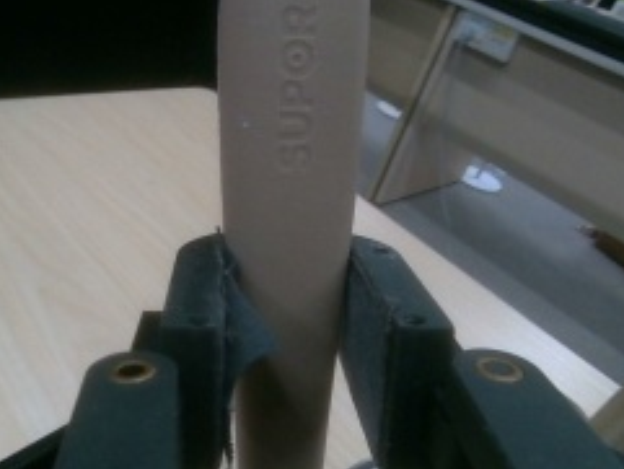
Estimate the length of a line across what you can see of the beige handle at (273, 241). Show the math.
True size ≈ 2.0 cm
Edges: (228, 240), (347, 244)
Size in pixels = sqrt((347 - 228)^2 + (244 - 240)^2) = 119 px
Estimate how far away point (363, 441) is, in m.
0.34
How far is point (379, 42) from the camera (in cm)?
168.7
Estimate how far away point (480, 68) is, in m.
1.48
